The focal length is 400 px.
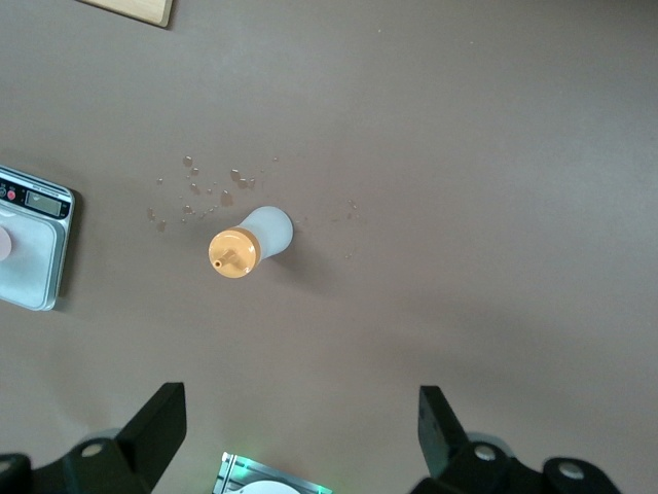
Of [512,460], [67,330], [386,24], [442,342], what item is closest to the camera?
[512,460]

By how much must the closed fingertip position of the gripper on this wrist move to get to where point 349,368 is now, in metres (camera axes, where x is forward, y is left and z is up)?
(0.456, -0.038, -0.127)

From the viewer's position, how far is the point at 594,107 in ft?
1.675

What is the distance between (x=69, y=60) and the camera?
56.2cm

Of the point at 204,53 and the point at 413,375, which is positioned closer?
the point at 204,53

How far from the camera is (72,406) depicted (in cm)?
68.5

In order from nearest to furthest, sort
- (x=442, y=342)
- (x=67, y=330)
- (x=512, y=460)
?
(x=512, y=460)
(x=442, y=342)
(x=67, y=330)

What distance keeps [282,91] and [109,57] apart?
252 mm

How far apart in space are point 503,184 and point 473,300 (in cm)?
16.8

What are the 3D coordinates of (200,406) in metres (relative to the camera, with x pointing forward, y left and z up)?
(0.661, 0.218, -0.262)

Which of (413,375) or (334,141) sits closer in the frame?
(334,141)

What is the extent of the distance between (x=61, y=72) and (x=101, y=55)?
0.068m

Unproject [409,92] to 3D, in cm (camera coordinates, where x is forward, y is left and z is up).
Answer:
(52.8, -10.4, 20.9)

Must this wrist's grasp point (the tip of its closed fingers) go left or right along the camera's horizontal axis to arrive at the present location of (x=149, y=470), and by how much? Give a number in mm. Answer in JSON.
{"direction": "left", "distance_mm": 45}

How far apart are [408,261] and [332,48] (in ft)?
1.013

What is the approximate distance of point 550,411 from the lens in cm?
60.2

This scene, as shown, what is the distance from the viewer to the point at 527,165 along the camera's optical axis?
20.98 inches

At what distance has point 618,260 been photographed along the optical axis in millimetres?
547

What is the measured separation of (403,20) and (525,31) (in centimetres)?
15.5

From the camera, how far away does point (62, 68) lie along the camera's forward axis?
565 millimetres

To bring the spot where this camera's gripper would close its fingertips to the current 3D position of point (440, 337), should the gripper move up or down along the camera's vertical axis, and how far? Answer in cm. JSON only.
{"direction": "down", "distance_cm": 7.2}

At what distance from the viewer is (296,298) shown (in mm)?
604

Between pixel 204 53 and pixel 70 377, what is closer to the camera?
pixel 204 53

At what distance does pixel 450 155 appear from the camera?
54.0 centimetres

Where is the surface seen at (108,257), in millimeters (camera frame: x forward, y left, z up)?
(621, 351, -14)

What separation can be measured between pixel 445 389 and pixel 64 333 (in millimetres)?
628

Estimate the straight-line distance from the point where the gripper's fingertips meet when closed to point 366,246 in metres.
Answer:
0.423
